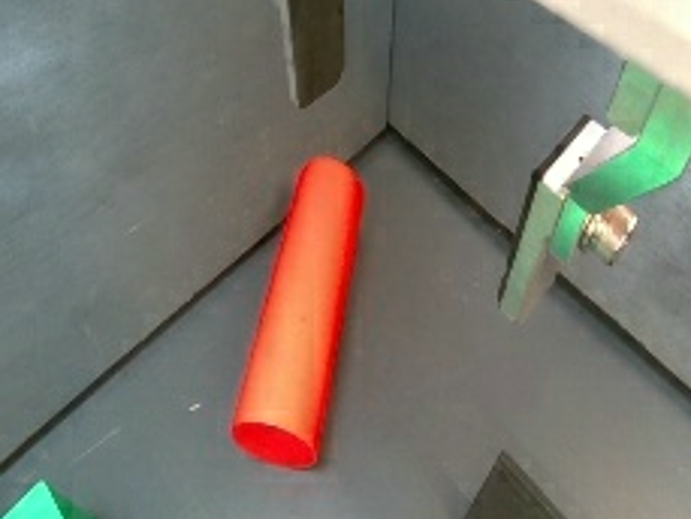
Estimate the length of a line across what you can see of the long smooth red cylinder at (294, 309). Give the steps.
Real size ~ 4.5 cm
Opposite edges: (267, 304), (341, 318)
Apparent size = sqrt((341 - 267)**2 + (318 - 304)**2) = 75 px
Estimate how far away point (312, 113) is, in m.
0.370
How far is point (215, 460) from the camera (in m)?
0.286
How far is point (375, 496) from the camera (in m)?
0.276
